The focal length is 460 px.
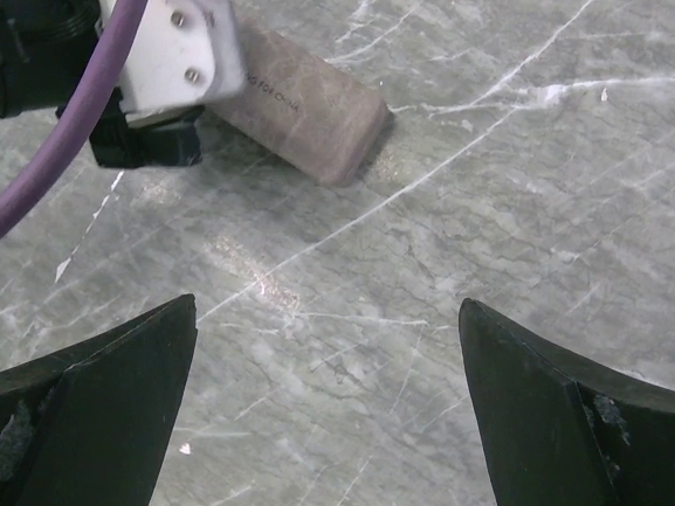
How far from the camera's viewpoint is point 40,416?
7.4 centimetres

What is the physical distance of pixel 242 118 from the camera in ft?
1.00

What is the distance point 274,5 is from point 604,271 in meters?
0.29

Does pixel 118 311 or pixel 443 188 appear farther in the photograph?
pixel 118 311

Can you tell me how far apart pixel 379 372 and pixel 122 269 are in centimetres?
21.7

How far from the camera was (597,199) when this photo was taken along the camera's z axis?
0.937ft

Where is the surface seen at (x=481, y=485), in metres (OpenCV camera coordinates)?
(0.096, 0.155, 0.303)

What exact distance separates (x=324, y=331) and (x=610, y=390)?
25.9cm

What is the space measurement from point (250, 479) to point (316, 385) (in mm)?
90

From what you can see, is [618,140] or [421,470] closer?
[618,140]

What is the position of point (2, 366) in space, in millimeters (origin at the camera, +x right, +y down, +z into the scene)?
(-287, 97, 393)

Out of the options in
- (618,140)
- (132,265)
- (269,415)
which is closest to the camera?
(618,140)

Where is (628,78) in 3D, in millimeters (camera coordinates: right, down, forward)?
(181, -108, 281)

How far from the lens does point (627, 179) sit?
11.09 inches

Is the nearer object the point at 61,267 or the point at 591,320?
the point at 591,320

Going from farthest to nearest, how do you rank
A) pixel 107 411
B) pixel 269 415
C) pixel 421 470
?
pixel 269 415 > pixel 421 470 > pixel 107 411

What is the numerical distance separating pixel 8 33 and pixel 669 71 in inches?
13.83

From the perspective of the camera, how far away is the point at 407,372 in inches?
12.34

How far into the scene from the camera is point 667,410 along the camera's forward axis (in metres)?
0.06

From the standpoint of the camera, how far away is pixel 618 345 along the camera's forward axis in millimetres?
284

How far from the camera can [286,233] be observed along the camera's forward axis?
0.33m

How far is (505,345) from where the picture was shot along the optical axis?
0.11 metres

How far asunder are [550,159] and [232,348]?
10.11 inches
